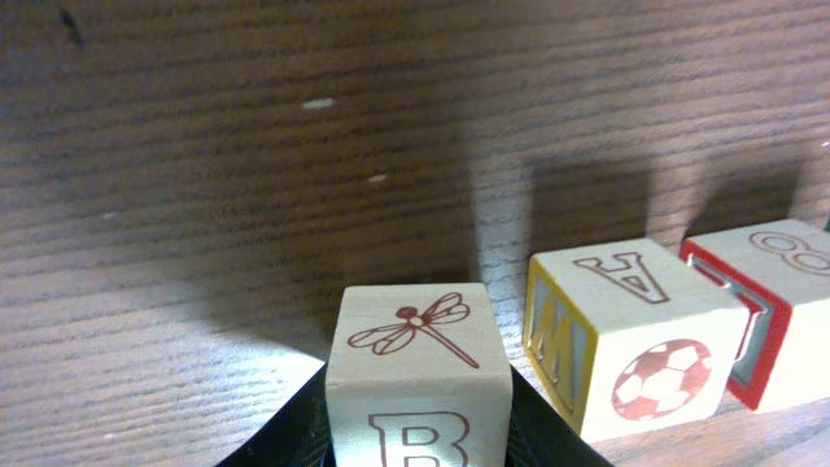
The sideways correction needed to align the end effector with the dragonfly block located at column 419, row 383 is 0.1 cm right.
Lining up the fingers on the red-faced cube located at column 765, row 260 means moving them 7.6 cm right and 2.7 cm up.
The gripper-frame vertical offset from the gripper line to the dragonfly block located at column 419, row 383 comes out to 2.0 cm up.
